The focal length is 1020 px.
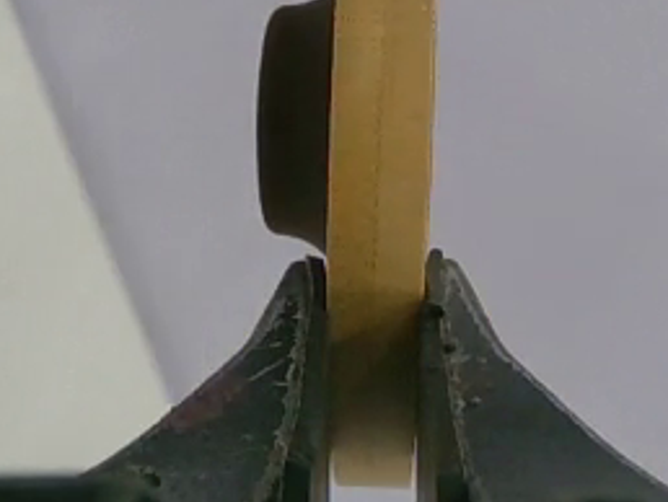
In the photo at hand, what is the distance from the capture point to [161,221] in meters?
0.706

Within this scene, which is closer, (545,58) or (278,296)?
(278,296)

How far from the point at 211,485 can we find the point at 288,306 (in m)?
0.048

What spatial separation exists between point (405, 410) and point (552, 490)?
56 mm

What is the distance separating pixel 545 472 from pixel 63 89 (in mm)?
659

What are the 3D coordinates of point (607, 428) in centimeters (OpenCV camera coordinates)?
(18.3, 11.7, 68.0)

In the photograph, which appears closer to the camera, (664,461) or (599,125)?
(599,125)

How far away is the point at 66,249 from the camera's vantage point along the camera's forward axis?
0.653m

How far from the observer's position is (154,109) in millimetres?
683

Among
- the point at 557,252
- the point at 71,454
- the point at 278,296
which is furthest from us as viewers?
the point at 557,252

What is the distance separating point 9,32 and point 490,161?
0.321 meters

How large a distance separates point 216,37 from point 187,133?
68mm

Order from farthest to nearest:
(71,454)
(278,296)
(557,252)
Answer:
1. (557,252)
2. (71,454)
3. (278,296)

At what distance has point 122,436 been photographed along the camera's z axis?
2.149 feet

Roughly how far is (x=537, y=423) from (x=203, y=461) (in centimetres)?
2.8

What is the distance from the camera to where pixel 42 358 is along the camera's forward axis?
599mm

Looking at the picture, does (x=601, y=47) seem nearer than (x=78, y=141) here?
Yes

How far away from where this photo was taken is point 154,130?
2.256ft

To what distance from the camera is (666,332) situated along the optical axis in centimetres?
65.2

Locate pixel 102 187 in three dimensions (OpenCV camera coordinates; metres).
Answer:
(-0.158, -0.045, 0.707)

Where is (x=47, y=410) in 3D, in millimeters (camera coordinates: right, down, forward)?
(-158, 87, 589)

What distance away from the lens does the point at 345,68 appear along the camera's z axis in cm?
11.7

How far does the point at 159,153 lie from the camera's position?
2.269 ft
